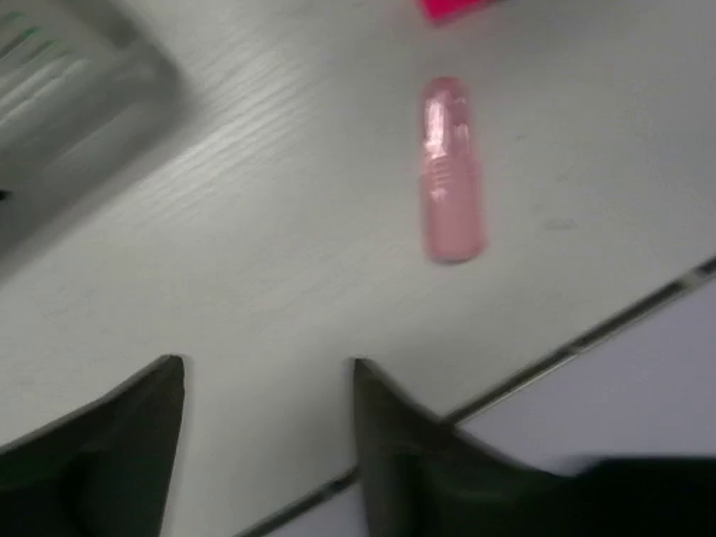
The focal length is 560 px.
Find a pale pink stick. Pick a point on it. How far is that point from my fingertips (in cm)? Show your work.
Where the fingertips would meet: pixel (264, 369), depth ≈ 14.9 cm
Pale pink stick: pixel (452, 179), depth ≈ 26.2 cm
Forward = object depth - fingertip depth = 26.2 - 14.9 = 11.3 cm
Right of the fingertips ≈ 8.4 cm
Down from the fingertips ≈ -7.6 cm
Distance = sqrt(forward^2 + right^2 + down^2) = sqrt(11.3^2 + 8.4^2 + (-7.6)^2) = 16.0 cm
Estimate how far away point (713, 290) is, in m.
0.270
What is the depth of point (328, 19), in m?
0.265
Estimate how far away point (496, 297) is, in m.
0.279
